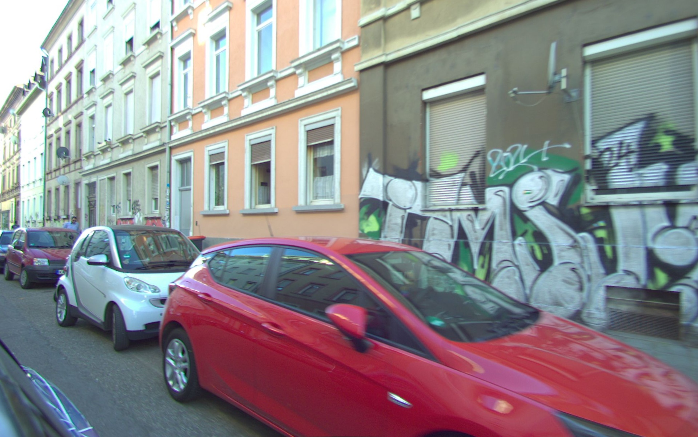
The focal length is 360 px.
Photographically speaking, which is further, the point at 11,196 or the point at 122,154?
the point at 11,196

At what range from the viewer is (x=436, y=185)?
251 inches

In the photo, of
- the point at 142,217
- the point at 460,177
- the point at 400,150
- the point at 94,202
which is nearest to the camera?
the point at 460,177

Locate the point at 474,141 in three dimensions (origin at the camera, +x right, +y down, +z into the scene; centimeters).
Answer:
(216, -121, 596)

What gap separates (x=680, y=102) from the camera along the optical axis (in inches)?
169

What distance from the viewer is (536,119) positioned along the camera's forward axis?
517cm

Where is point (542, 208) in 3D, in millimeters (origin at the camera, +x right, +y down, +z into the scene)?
(2799, -124, 5102)

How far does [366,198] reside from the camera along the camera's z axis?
7.01m

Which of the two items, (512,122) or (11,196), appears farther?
(11,196)

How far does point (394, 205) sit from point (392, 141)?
3.91 ft

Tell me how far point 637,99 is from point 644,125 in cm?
37

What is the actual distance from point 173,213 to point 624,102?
12.6m

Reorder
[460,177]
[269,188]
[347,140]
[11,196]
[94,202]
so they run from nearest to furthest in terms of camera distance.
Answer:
[460,177], [347,140], [269,188], [94,202], [11,196]

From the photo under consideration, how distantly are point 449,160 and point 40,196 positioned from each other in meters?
33.4

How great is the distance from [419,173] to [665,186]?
3.28m

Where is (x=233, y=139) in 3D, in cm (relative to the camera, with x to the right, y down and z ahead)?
(-311, -214, 1028)

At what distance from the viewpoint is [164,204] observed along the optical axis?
13227mm

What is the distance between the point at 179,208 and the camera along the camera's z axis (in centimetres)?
1287

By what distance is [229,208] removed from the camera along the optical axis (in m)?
10.4

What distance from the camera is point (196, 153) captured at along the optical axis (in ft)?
38.4

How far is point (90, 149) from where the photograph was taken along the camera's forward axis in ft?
65.3

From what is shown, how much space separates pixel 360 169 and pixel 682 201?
4737 millimetres
